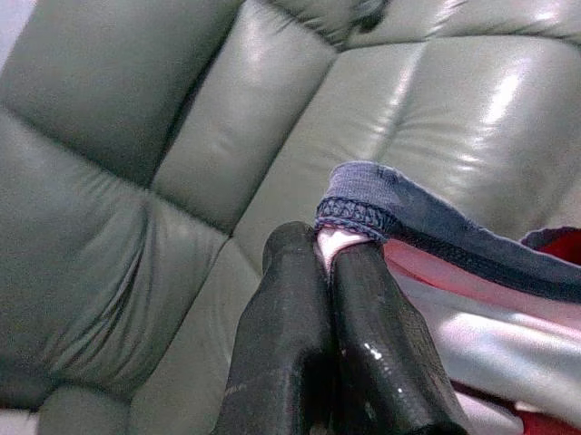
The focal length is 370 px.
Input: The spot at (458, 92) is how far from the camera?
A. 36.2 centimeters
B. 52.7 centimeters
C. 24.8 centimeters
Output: B
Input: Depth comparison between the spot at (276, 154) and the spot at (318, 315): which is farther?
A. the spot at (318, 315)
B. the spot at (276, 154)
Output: B
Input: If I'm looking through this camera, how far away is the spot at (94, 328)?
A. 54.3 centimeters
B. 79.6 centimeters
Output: B
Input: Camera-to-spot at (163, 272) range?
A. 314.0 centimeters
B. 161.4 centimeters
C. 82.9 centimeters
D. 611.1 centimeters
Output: C
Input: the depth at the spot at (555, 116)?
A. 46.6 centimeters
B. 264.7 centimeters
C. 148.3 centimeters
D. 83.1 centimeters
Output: A
